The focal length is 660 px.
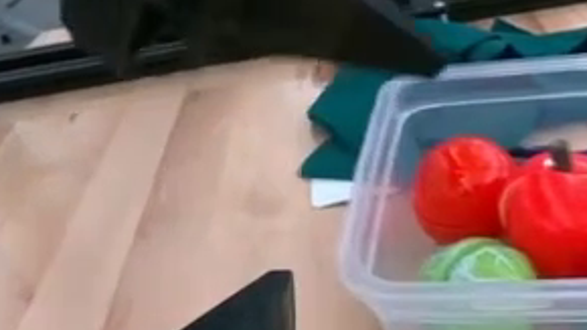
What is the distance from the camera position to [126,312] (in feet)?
1.116

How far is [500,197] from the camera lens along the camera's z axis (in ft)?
0.886

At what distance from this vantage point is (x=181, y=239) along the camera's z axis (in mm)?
382

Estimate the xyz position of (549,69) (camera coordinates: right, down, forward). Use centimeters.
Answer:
(12.7, -4.8, 31.7)

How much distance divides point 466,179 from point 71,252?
0.230m

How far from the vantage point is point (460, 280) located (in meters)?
0.242

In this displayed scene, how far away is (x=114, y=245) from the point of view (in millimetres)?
392

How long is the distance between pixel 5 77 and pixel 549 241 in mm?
523

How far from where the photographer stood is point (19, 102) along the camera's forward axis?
606mm

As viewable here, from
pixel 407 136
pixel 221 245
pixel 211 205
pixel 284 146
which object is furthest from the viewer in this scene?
pixel 284 146

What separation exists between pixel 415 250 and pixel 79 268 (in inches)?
7.45

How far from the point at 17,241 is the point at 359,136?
0.213 metres

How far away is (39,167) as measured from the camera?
497 millimetres

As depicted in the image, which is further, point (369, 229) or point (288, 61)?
point (288, 61)

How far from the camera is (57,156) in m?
0.503

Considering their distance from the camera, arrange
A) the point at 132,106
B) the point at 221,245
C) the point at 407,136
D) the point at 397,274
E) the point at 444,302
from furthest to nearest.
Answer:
the point at 132,106 → the point at 221,245 → the point at 407,136 → the point at 397,274 → the point at 444,302

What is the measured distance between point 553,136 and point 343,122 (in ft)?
0.437

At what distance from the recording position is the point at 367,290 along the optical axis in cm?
21.6

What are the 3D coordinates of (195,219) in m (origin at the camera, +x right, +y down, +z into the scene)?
(-0.055, 0.032, 0.395)

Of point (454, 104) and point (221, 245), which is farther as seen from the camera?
point (221, 245)

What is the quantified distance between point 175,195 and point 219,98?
0.422 feet

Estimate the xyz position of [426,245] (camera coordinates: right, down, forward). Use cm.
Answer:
(6.6, 4.0, 32.2)

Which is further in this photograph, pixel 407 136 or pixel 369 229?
pixel 407 136
